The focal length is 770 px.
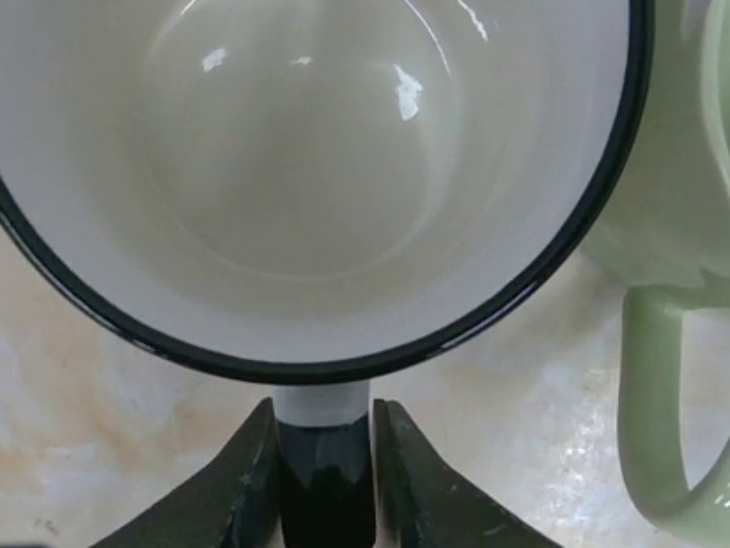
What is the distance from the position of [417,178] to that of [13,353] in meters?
0.109

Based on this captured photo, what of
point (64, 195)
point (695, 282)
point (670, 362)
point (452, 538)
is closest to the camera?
point (452, 538)

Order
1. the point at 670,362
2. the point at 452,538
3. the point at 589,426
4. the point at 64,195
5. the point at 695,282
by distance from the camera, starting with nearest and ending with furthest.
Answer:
the point at 452,538 < the point at 64,195 < the point at 695,282 < the point at 670,362 < the point at 589,426

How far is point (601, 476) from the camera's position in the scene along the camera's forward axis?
0.201 meters

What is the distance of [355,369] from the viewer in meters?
0.100

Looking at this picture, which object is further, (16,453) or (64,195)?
(16,453)

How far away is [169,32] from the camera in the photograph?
0.509 ft

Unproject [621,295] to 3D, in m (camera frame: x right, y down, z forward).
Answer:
(0.065, 0.006, 0.199)

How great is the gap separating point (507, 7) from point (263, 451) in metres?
0.084

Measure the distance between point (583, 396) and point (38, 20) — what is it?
6.04 inches

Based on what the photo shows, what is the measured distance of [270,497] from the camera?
0.360 feet

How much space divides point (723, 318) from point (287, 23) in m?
0.132

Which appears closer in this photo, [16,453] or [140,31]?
[140,31]

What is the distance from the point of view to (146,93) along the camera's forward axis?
0.155 m

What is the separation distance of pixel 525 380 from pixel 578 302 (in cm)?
2.4

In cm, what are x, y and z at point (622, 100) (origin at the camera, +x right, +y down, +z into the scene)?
(3.3, -2.2, 10.0)

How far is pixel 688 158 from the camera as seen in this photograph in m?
0.113

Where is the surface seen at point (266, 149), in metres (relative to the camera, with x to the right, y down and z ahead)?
(-0.024, -0.029, 0.183)

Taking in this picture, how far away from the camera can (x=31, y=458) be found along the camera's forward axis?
18.9 cm

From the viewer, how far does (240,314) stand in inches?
4.36

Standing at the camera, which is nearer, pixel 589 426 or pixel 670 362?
pixel 670 362

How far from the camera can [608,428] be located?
201 millimetres

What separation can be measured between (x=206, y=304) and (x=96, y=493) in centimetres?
10.6
